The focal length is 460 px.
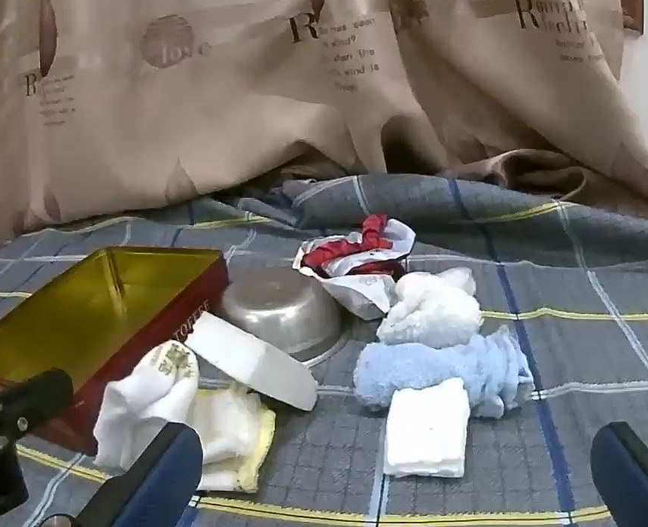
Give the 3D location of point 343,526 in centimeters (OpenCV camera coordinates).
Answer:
(0.6, 13.7, 21.6)

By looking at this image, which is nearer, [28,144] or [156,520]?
[156,520]

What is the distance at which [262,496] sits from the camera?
0.239m

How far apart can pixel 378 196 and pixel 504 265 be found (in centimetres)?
16.5

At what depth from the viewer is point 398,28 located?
561 millimetres

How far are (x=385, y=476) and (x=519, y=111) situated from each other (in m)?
0.458

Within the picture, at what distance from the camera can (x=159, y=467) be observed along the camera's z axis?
86 mm

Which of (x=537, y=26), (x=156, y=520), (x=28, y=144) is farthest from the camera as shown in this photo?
(x=28, y=144)

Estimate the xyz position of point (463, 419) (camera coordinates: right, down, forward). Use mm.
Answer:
(78, 89, 245)

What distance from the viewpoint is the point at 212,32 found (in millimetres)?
592

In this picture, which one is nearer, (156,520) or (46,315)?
(156,520)

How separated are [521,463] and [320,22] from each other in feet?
1.464

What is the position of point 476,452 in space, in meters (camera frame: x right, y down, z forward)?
(0.089, 0.113, 0.250)

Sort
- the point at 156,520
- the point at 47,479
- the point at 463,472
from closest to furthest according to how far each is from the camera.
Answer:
the point at 156,520 < the point at 463,472 < the point at 47,479

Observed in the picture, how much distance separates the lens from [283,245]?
580 millimetres

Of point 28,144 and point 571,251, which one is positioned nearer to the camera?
point 571,251

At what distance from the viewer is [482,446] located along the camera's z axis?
25.4 centimetres

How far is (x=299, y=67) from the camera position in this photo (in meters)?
0.594

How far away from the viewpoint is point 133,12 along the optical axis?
56.5 cm

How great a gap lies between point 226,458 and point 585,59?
0.468 m

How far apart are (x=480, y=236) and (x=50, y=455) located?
1.589 feet

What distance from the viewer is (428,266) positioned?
1.606 ft

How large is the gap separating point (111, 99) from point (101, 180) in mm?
130
